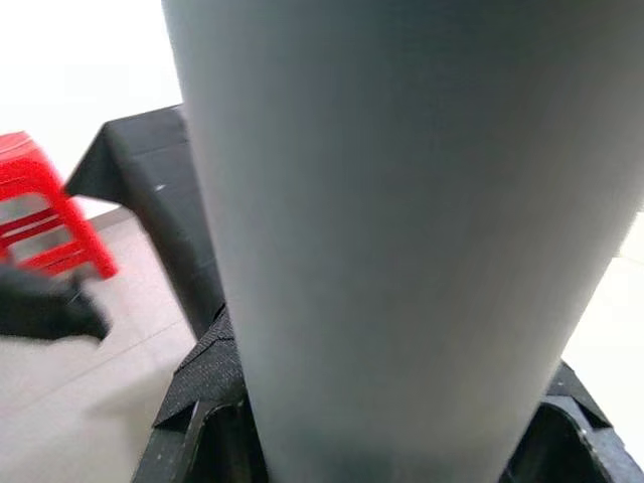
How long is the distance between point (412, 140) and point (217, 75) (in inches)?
0.78

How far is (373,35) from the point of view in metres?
0.034

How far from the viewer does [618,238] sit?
0.046 m

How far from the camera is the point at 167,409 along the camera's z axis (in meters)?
0.061

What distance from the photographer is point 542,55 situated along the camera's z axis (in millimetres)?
34

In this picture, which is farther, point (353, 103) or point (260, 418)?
point (260, 418)

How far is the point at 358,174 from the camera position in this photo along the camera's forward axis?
0.039 metres

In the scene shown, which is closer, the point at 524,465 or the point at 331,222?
the point at 331,222

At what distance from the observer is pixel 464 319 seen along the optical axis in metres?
0.046

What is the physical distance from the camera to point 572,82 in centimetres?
3.5

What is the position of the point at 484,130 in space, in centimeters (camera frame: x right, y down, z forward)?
(1.5, -1.0, 3.6)

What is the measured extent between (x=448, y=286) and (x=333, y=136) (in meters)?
0.020

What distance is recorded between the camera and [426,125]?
3.6 cm

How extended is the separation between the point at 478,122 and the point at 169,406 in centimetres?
5.7

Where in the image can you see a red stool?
(78,226)

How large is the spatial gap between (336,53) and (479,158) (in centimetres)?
1.6

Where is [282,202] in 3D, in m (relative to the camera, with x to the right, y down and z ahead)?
(-0.004, -0.004, 0.043)
